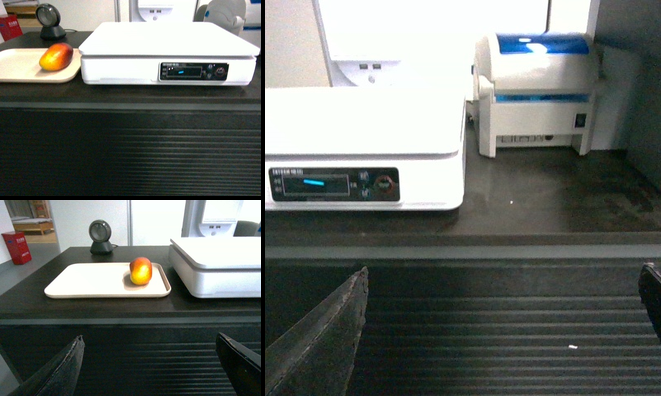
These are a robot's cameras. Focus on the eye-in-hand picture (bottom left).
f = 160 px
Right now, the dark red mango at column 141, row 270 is 12in from the gripper tips.
